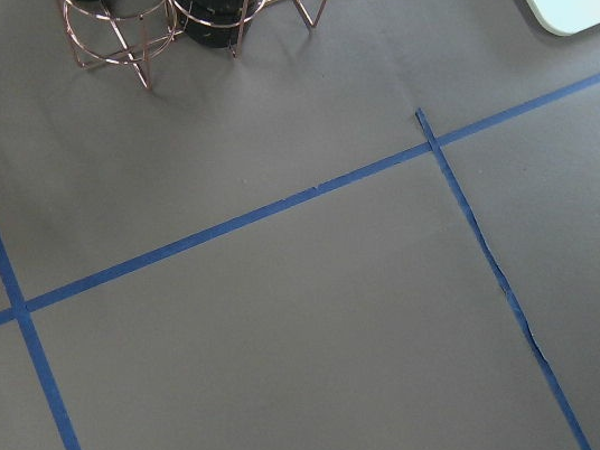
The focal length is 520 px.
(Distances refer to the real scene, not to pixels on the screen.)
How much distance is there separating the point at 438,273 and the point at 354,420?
0.513 ft

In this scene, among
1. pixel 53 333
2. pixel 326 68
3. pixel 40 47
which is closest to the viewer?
pixel 53 333

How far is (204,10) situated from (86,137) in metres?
0.148

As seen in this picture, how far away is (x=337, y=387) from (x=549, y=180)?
0.312 metres

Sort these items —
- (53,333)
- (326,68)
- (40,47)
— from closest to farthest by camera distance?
(53,333), (40,47), (326,68)

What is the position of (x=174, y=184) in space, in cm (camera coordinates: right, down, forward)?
(-11.1, -3.6, 45.9)

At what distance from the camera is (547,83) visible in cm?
57.8

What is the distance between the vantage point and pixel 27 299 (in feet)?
1.352

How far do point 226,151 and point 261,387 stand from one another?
211 millimetres

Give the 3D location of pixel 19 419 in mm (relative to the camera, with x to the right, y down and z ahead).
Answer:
(-213, 148, 392)

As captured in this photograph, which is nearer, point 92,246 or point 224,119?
point 92,246

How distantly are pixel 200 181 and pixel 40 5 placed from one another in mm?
216

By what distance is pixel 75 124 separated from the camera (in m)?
0.451

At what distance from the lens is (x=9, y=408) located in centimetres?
39.3

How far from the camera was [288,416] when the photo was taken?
0.437 metres

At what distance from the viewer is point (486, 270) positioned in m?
0.510

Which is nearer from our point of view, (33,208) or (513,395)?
(33,208)

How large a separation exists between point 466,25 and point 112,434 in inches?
20.85

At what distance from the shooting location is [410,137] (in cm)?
52.3

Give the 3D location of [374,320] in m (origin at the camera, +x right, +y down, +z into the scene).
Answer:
(0.067, 0.087, 0.473)

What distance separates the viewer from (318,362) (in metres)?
0.453

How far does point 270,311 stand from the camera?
0.453 metres

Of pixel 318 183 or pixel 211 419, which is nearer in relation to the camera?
pixel 211 419
